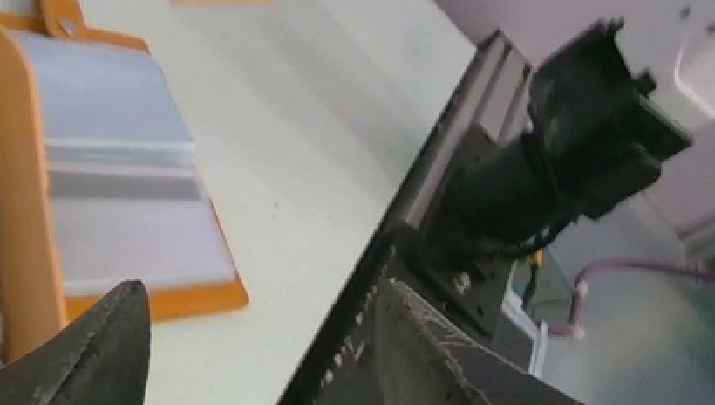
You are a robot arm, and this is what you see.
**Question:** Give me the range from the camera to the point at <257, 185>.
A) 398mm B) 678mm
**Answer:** A

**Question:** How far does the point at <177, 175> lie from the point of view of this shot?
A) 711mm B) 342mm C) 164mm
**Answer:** B

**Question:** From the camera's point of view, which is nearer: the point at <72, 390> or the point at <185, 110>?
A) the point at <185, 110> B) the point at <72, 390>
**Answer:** B

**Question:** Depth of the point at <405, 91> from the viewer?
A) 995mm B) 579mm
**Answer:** B

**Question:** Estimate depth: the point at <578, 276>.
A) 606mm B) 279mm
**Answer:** A

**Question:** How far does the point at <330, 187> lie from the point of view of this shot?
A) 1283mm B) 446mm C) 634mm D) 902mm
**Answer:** B

